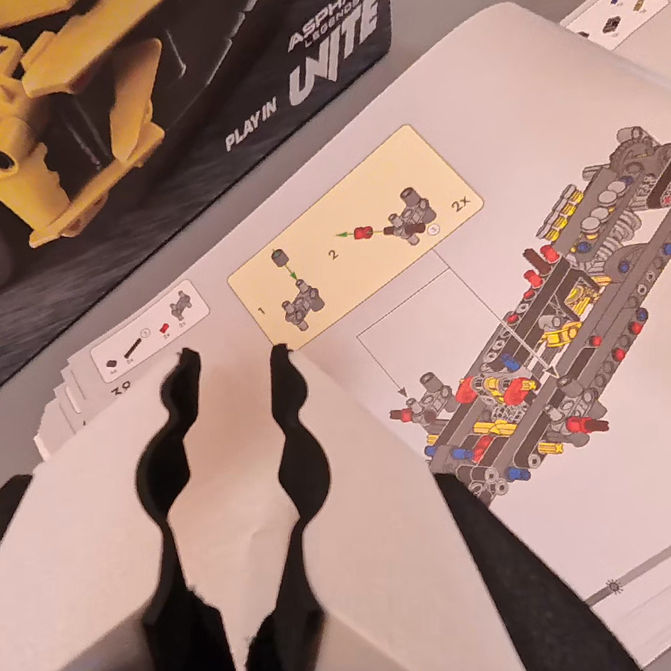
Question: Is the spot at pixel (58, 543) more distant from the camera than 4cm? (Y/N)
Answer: Y.

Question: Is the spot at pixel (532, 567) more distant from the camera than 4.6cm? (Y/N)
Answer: Y.

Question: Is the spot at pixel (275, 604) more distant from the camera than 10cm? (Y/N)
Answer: Y.

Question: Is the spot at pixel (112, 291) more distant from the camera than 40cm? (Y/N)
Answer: N.

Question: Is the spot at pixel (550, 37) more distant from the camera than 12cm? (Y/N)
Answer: Y.

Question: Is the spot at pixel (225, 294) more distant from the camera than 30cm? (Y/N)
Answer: N.

